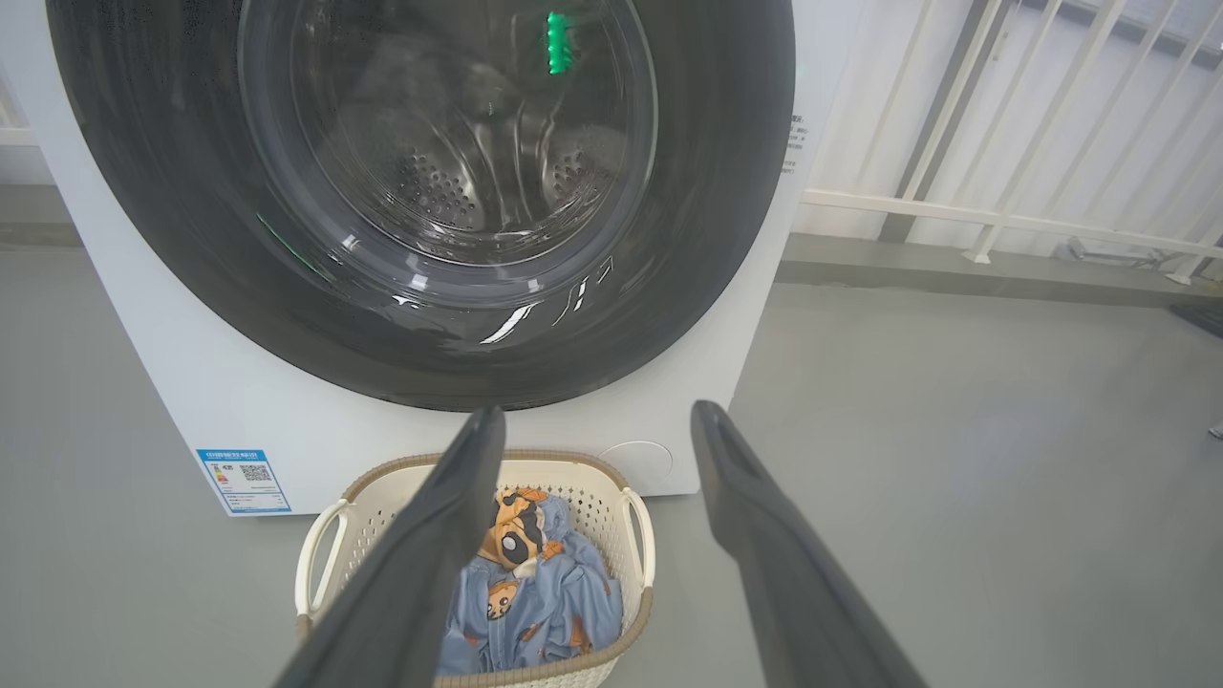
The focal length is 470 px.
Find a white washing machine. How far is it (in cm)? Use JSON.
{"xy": [431, 206], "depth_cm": 41.8}
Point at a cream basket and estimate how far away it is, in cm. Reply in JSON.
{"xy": [575, 476], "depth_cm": 52.8}
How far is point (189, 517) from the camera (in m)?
0.536
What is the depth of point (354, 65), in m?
0.342
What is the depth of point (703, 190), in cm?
37.3
